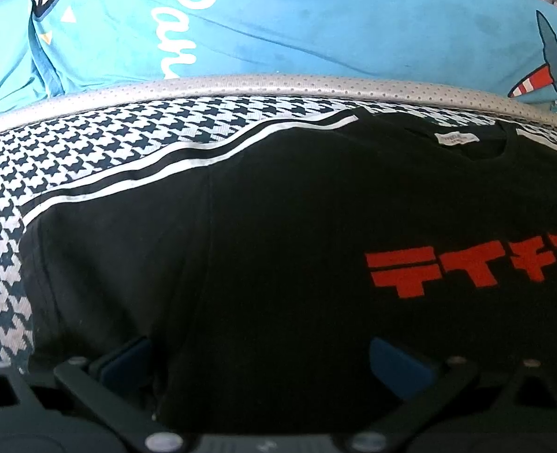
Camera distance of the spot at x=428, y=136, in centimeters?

25.2 centimeters

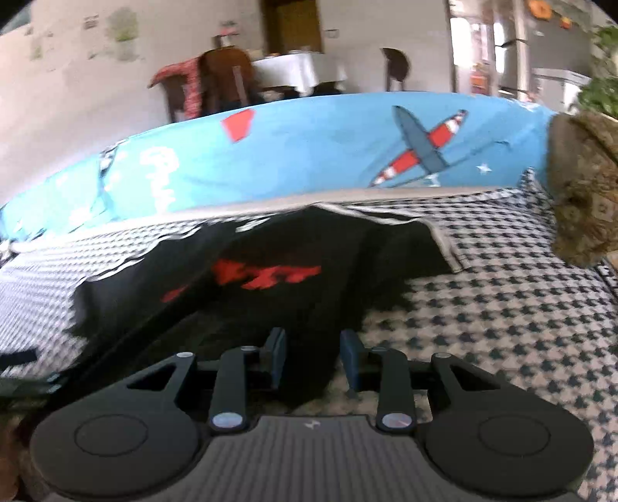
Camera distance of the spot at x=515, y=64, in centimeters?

117.1 centimeters

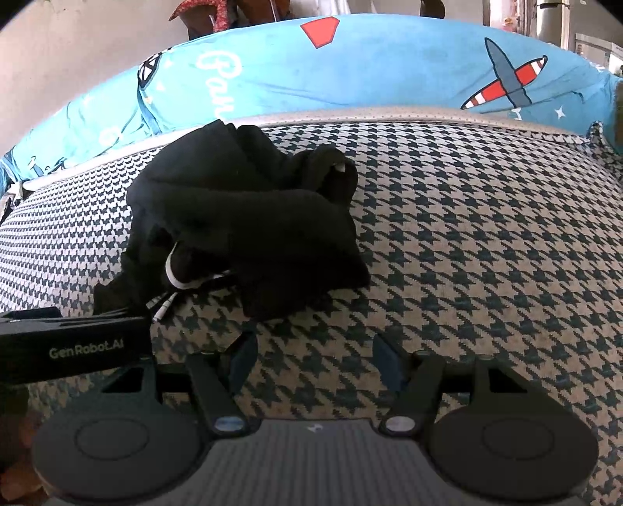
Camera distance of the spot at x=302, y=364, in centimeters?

17.3 centimeters

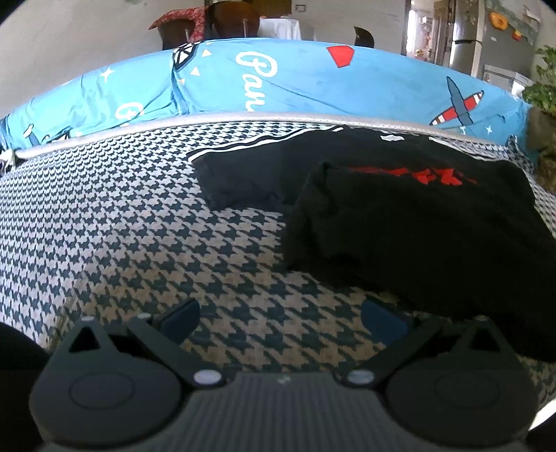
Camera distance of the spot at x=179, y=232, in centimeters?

24.3 centimeters

